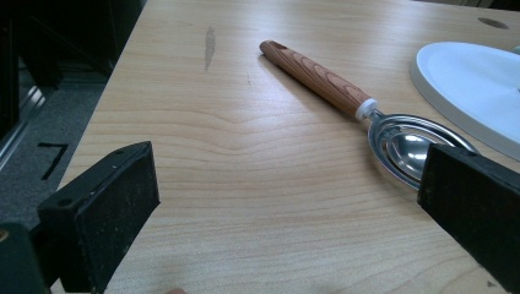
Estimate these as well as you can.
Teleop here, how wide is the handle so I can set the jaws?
That'd be about 1.9 cm.
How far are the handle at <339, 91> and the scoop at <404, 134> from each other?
About 5.3 cm, straight-line.
